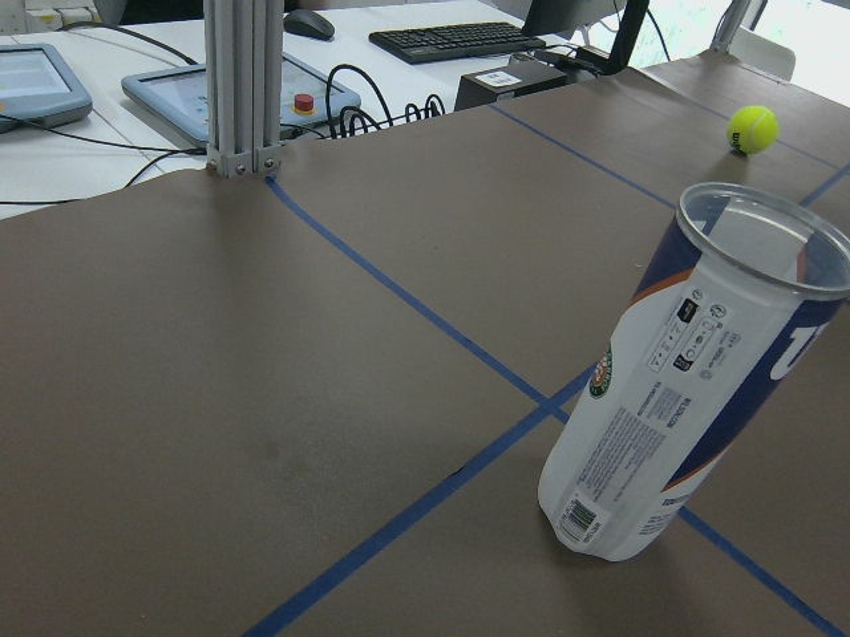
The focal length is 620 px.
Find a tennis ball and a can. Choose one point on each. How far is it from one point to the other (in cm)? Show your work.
Tennis ball: at (753, 125), depth ≈ 86.9 cm
Can: at (745, 282), depth ≈ 22.9 cm
Difference across the image ≈ 43.4 cm
Depth difference = 86.9 − 22.9 = 64.0 cm
Straight-line distance = √(difference across the image² + depth difference²) = √(43.4² + 64.0²) = 77.3 cm
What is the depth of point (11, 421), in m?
0.361
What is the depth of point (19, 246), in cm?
47.5
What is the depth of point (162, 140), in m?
0.829
